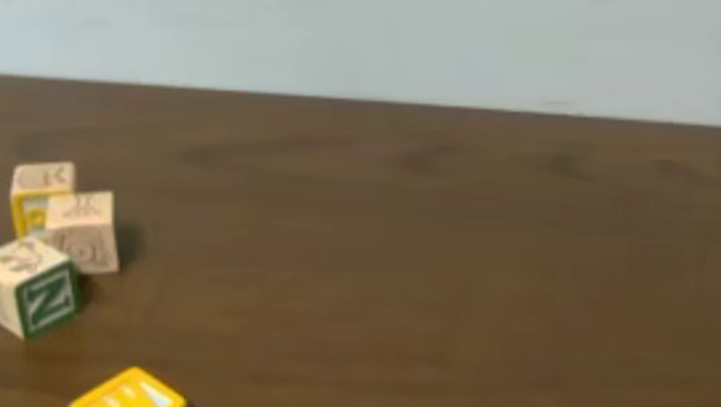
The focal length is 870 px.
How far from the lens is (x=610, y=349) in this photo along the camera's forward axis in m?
0.384

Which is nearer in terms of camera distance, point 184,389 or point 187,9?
point 184,389

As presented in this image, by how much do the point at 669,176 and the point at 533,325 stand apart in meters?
0.194

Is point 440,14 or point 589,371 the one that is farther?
point 440,14

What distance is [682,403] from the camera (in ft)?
1.166

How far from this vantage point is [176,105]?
0.592m

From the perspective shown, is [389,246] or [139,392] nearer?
[139,392]

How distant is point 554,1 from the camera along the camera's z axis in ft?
1.856

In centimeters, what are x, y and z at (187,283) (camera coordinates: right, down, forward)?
(-8.2, 3.9, 41.9)

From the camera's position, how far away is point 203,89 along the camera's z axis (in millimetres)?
611

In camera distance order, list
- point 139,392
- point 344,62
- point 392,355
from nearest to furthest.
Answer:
point 139,392
point 392,355
point 344,62

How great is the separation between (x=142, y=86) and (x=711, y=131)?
0.402m

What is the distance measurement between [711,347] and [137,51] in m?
0.414

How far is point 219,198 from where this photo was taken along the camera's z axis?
1.603 feet

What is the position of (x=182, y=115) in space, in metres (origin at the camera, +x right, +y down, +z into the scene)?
(-0.117, -0.058, 0.580)

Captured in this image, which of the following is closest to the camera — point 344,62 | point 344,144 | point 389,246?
point 389,246

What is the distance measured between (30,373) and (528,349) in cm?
21.1

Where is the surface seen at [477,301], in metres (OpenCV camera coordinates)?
(0.057, 0.048, 0.414)

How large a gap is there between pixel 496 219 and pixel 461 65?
15.1cm

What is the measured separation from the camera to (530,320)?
0.403 metres

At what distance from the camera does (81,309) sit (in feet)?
1.303

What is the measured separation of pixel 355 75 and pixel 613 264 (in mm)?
235

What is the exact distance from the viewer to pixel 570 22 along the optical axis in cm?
57.3
